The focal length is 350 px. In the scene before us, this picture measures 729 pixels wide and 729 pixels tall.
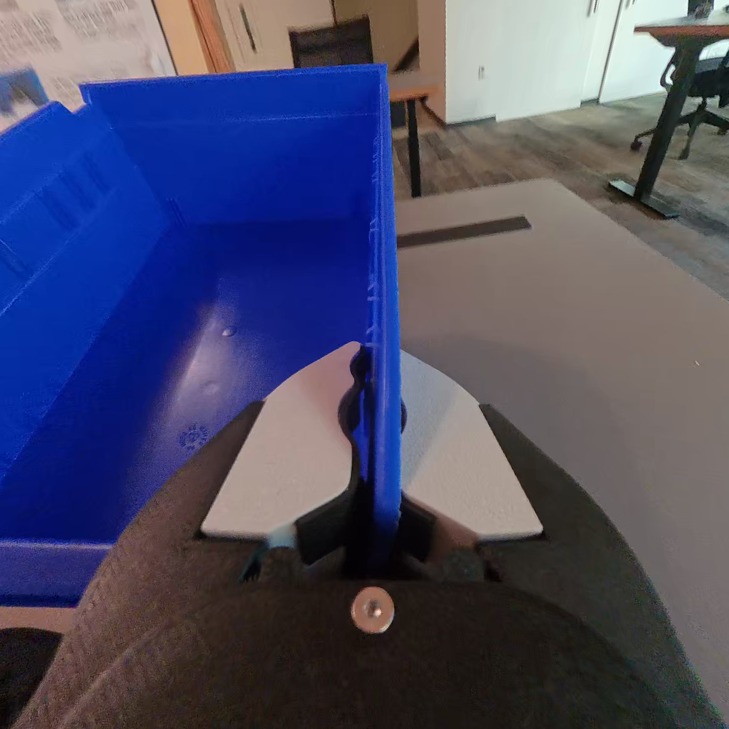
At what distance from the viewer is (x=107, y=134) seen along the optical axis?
10.10 inches

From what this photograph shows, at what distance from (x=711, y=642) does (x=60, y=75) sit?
690 millimetres

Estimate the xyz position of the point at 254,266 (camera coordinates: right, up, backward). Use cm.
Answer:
(-8.5, 7.6, -27.8)

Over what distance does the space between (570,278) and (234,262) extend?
1.101 feet

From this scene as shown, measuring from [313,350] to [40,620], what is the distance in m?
0.22

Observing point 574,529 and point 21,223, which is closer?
point 574,529

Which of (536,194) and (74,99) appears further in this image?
(536,194)

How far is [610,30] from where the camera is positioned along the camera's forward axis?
3.44 metres

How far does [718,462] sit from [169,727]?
0.29m

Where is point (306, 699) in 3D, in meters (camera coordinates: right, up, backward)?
(-0.007, -0.040, -0.042)

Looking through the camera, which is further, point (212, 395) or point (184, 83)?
point (184, 83)

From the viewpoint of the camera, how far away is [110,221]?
25.4 centimetres

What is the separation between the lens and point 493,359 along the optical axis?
0.980ft

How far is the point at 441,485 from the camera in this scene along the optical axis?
7.2 centimetres

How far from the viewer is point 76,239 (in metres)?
0.23

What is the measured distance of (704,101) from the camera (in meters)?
2.30

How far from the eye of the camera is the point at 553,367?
28.2 cm
